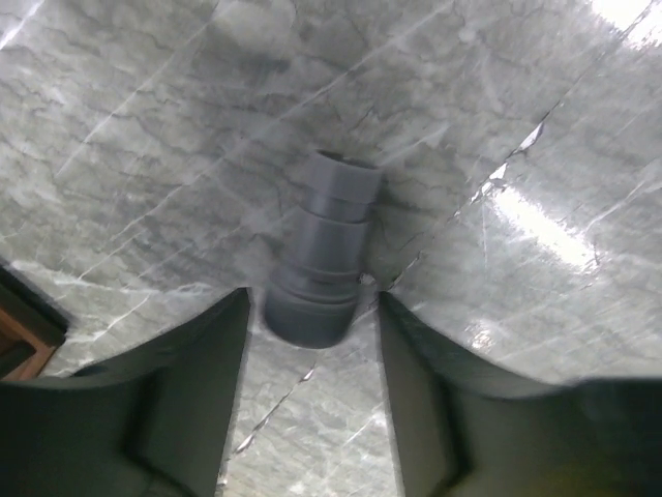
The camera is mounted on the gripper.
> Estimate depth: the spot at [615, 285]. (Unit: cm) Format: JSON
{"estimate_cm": 13.1}
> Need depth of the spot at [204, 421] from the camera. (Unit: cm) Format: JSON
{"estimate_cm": 9.3}
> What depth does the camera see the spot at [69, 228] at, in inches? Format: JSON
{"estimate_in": 6.7}
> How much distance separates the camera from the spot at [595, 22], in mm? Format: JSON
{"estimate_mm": 103}
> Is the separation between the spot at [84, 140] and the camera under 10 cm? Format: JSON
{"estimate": false}
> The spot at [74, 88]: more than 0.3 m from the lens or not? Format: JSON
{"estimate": false}
